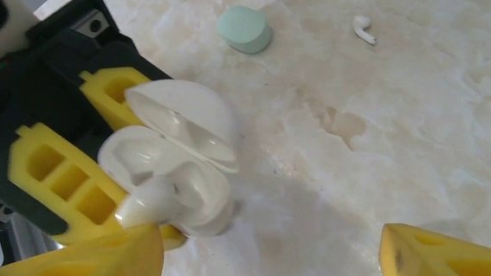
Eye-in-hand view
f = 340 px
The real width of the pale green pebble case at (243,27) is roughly 6 cm.
